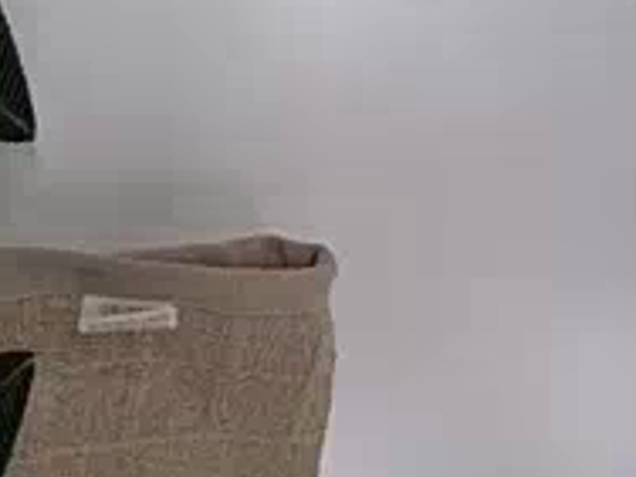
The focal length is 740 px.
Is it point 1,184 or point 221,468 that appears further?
point 221,468

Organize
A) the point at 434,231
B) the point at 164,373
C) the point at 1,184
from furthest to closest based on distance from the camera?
the point at 434,231 > the point at 164,373 > the point at 1,184

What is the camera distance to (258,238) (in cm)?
24.5

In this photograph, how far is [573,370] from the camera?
0.44m

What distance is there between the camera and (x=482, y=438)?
39.1 cm

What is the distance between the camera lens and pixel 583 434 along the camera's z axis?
466 mm

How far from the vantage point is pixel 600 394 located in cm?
46.8

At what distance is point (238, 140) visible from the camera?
0.831ft

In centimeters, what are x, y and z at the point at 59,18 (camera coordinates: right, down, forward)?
(-7.4, -6.2, 20.6)

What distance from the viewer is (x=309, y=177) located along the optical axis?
0.28 metres

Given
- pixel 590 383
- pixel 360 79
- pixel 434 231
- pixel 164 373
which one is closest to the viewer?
pixel 164 373

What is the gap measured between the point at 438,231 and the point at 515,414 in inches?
5.42

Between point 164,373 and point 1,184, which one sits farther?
point 164,373

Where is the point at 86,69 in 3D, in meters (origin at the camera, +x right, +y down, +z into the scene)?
(-0.068, -0.050, 0.214)

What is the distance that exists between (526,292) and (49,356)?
0.26 m

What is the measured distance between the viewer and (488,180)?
34.9cm

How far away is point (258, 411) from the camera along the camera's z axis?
0.821ft

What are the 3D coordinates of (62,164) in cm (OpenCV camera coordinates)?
(-7.6, -2.2, 21.5)

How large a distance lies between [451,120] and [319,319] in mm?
126

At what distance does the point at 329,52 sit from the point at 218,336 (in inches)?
4.44

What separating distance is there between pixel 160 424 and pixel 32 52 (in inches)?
4.78

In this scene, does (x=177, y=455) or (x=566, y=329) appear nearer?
(x=177, y=455)

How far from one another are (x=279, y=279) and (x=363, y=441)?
13.0 centimetres
